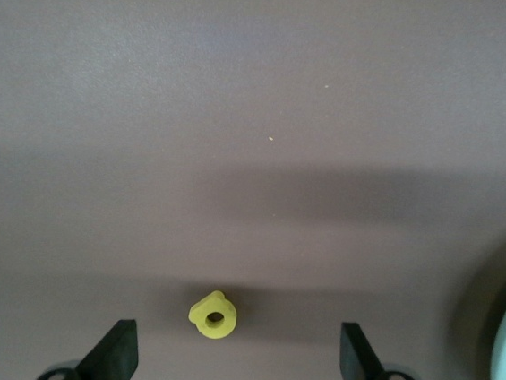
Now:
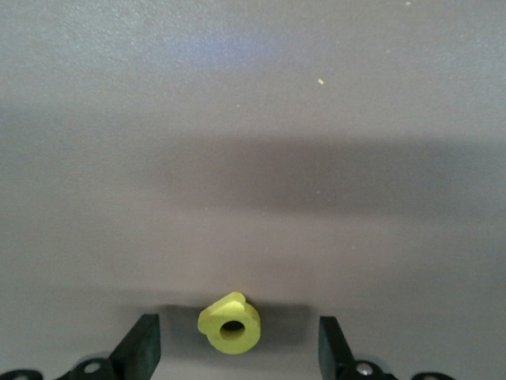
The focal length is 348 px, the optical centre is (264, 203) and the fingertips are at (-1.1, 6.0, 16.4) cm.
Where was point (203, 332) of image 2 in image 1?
[193, 322]
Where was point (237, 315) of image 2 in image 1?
[218, 307]
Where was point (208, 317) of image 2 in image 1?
[196, 311]
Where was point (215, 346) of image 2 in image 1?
[202, 332]
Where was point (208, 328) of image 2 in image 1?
[196, 318]
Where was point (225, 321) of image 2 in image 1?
[209, 313]
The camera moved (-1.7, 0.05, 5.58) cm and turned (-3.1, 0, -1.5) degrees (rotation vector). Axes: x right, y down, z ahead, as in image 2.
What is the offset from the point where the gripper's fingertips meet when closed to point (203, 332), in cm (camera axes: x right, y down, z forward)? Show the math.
Match in image 1: (193, 322)
Lens distortion: small
Without the rotation = (193, 322) rotated by (3.1, 0, 1.5) degrees = (191, 299)
Parallax in y = 299 - 332 = -33 px
Pixels from centre = 299 - 203 = 96 px
Depth = (focal length * move down - pixels from centre * move ahead) / parallax = (348 * 0.05 - 96 * 5.58) / (-33) = (17.4 - 535.68) / (-33) = -518.28 / (-33) = 15.7 cm
Right of the camera = (x - centre x) * depth / focal length = (203 - 264) * 15.7 / 348 = -2.8 cm
Down from the camera = (y - centre y) * depth / focal length = (332 - 203) * 15.7 / 348 = 5.8 cm
From the fingertips = (right, down, depth) - fingertips = (-2.8, 5.8, 15.7) - (-1.1, 6.0, 16.4) = (-1.7, -0.2, -0.7) cm
Would closing now pinch that exact spot? yes
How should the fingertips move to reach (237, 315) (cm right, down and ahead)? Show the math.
Match in image 1: (218, 307)
Lens distortion: small
Without the rotation = (218, 307) rotated by (3.1, 0, 1.5) degrees = (216, 286)
Parallax in y = 286 - 315 = -29 px
Pixels from centre = 286 - 203 = 83 px
Depth = (focal length * move down - pixels from centre * move ahead) / parallax = (348 * 0.05 - 83 * 5.58) / (-29) = (17.4 - 463.14) / (-29) = -445.74 / (-29) = 15.4 cm
Right of the camera = (x - centre x) * depth / focal length = (237 - 264) * 15.4 / 348 = -1.2 cm
Down from the camera = (y - centre y) * depth / focal length = (315 - 203) * 15.4 / 348 = 5.0 cm
From the fingertips = (right, down, depth) - fingertips = (-1.2, 5.0, 15.4) - (-1.1, 6.0, 16.4) = (-0.1, -1.0, -1.0) cm
Would closing now pinch that exact spot? maybe
